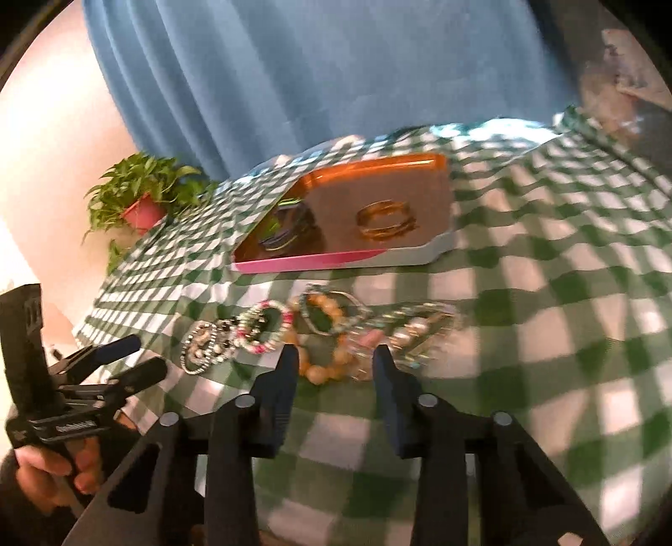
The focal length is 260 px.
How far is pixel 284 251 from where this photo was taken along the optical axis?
0.281m

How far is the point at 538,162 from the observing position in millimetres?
249

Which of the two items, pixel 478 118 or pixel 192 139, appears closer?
pixel 478 118

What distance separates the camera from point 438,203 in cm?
25.9

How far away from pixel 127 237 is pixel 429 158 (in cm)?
90.3

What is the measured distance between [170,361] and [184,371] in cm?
3.2

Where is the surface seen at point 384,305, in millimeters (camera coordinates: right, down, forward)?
(35, 14, 179)

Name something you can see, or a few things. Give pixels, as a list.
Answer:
- peach-beaded bracelet [327, 366]

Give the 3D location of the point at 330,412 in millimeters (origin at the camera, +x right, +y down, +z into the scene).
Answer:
(-2, 73, 136)

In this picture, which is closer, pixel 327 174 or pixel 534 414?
pixel 534 414

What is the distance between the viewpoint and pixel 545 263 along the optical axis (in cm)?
14.5

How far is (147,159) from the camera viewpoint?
0.599m

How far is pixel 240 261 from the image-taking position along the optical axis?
11.80 inches

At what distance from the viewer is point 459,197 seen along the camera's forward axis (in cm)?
25.1

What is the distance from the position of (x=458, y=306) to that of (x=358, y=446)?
0.105m

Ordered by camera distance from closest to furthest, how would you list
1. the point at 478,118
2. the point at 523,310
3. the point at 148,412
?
the point at 523,310, the point at 148,412, the point at 478,118

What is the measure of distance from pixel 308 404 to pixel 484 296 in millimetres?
131

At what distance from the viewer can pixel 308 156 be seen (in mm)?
629
